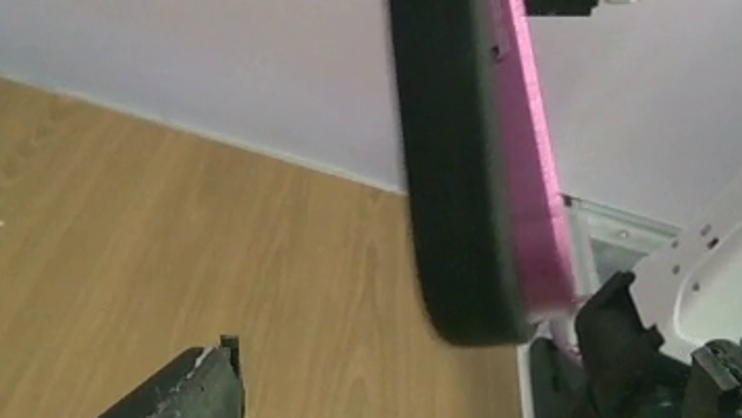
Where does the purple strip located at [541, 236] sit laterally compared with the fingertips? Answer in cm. Right by 0.9 cm.
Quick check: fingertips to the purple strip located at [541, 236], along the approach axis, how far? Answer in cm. 0.7 cm.
